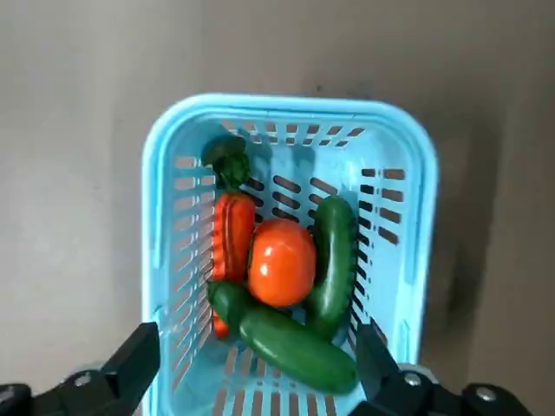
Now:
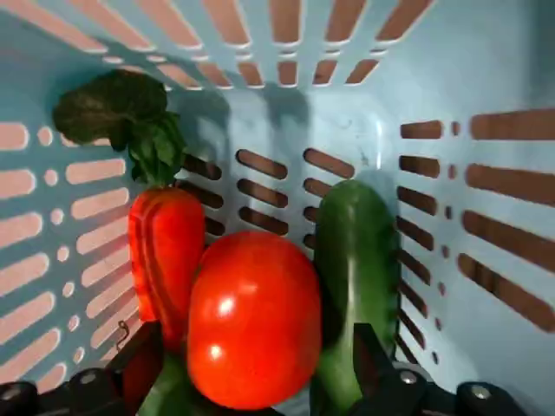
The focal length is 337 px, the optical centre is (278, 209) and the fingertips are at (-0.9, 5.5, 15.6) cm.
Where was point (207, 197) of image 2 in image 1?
[255, 200]
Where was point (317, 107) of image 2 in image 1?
[319, 156]
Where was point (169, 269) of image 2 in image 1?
[237, 235]
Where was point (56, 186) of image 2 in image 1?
[198, 186]
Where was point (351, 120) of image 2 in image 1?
[337, 164]
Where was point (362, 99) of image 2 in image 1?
[343, 154]
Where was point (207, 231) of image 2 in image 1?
[254, 219]
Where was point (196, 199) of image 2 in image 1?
[251, 201]
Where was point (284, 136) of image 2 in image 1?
[300, 170]
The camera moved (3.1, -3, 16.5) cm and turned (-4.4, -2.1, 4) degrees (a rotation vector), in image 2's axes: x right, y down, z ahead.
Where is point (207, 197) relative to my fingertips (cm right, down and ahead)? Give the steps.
In image 1: (255, 200)
Lens distortion: small
Without the rotation = (255, 200) rotated by (4.4, 2.1, -4) degrees = (266, 175)
Shift in x = 266 - 207 = 59 px
Pixels from centre = 266 - 278 = -12 px
Depth = (focal length * move right - pixels from centre * move ahead) / shift = (337 * 3.1 - (-12) * 16.5) / 59 = (1044.7 - (-198)) / 59 = 1242.7 / 59 = 21.1 cm
Right of the camera = (x - centre x) * depth / focal length = (207 - 278) * 21.1 / 337 = -4.4 cm
Down from the camera = (y - centre y) * depth / focal length = (197 - 209) * 21.1 / 337 = -0.8 cm
From the fingertips = (right, down, depth) - fingertips = (-4.4, -0.8, 21.1) - (-0.9, 5.5, 15.6) = (-3.5, -6.3, 5.5) cm
Between the fingers? no
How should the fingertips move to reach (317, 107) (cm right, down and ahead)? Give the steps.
In image 1: (319, 156)
Lens distortion: small
Without the rotation = (319, 156) rotated by (4.4, 2.1, -4) degrees = (328, 126)
Shift in y = 126 - 107 = 19 px
Pixels from centre = 126 - 209 = -83 px
Depth = (focal length * move down - pixels from centre * move ahead) / shift = (337 * (-3) - (-83) * 16.5) / 19 = (-1011 - (-1369.5)) / 19 = 358.5 / 19 = 18.9 cm
Right of the camera = (x - centre x) * depth / focal length = (317 - 278) * 18.9 / 337 = 2.2 cm
Down from the camera = (y - centre y) * depth / focal length = (107 - 209) * 18.9 / 337 = -5.7 cm
From the fingertips = (right, down, depth) - fingertips = (2.2, -5.7, 18.9) - (-0.9, 5.5, 15.6) = (3.1, -11.2, 3.3) cm
Between the fingers? no
